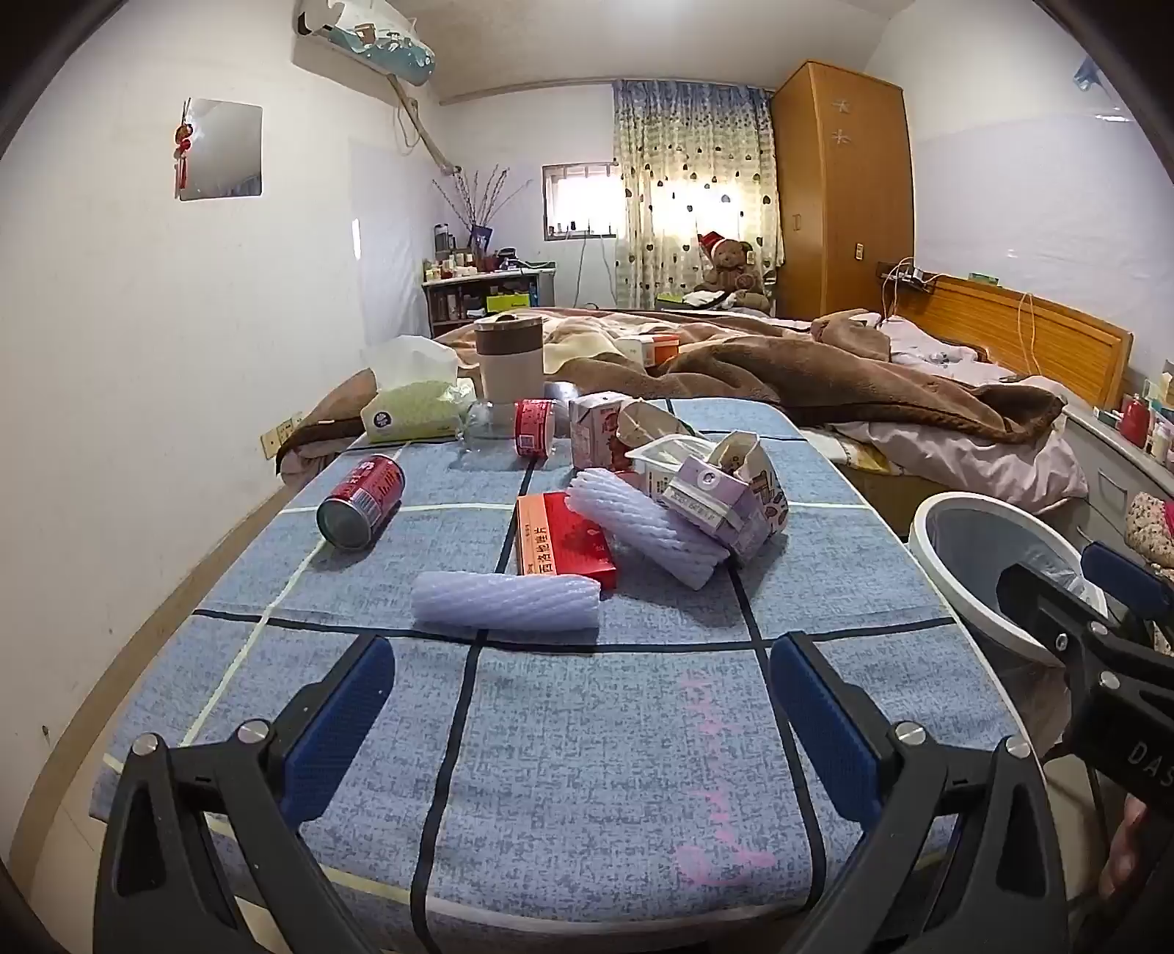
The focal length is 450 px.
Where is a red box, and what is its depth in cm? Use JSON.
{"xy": [556, 541], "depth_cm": 30.9}
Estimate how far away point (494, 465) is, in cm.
45.5
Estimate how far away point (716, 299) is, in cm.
229.3
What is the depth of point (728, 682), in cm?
21.6
